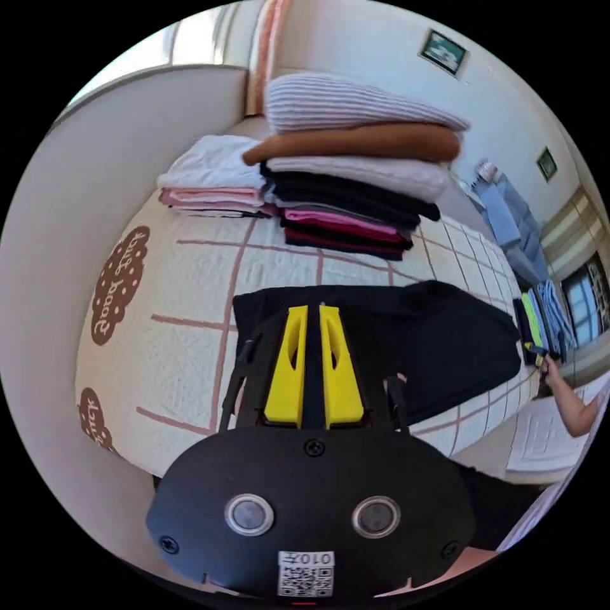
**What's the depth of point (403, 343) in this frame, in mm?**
326 millimeters

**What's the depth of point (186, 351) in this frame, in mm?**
276 millimeters

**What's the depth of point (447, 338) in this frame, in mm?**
348 millimeters

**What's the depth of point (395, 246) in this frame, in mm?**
391 millimeters

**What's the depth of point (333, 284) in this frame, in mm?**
341 millimeters

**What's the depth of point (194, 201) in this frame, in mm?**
335 millimeters

